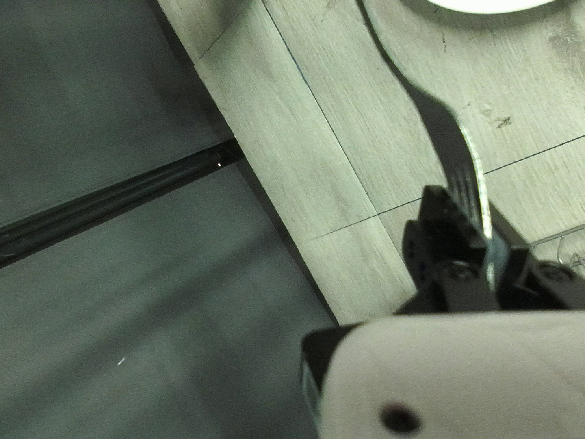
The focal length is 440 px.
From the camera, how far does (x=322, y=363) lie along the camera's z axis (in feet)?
0.320

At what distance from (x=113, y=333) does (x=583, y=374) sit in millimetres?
536

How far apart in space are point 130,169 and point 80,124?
0.285 ft

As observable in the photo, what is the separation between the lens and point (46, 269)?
1.669ft

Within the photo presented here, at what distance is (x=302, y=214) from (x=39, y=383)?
0.383 meters

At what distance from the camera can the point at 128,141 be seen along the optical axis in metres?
0.632

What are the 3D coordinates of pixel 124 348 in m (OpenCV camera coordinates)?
(-0.204, 0.156, 0.524)

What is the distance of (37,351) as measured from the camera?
470 mm

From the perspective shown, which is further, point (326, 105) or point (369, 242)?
point (369, 242)

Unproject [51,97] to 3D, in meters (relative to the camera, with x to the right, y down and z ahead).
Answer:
(-0.320, -0.162, 0.570)

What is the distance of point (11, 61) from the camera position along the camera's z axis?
54.2 centimetres

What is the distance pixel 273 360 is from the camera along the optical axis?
0.634 meters

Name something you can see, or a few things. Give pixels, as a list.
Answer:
- dark fork (437,122)

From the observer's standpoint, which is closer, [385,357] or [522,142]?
[385,357]

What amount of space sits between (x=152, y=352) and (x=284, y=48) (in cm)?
41.1

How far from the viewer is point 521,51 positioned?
39.3 cm

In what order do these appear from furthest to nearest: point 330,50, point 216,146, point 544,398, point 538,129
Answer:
1. point 216,146
2. point 330,50
3. point 538,129
4. point 544,398

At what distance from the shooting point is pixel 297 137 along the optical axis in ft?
1.911
